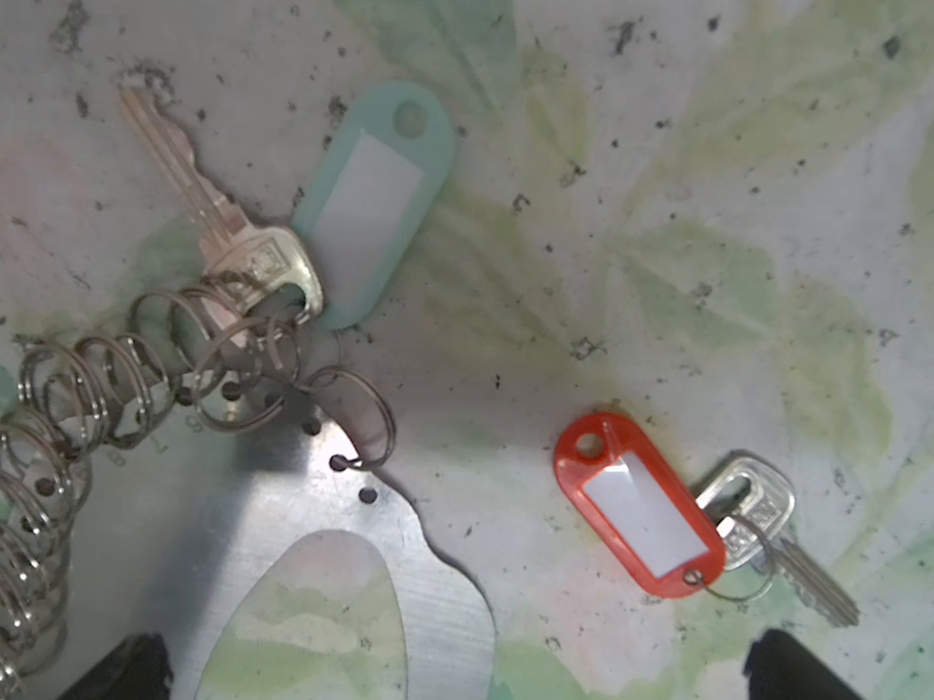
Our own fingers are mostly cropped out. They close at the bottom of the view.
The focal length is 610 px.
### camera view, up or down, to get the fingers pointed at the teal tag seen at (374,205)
up

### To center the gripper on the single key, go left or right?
left

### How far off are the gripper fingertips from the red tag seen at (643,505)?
about 6.1 cm

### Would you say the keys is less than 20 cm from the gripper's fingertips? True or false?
true

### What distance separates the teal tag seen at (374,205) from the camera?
about 12.2 cm

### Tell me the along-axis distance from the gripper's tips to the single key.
about 5.8 cm

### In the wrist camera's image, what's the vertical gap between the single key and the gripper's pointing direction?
up: 5.3 cm

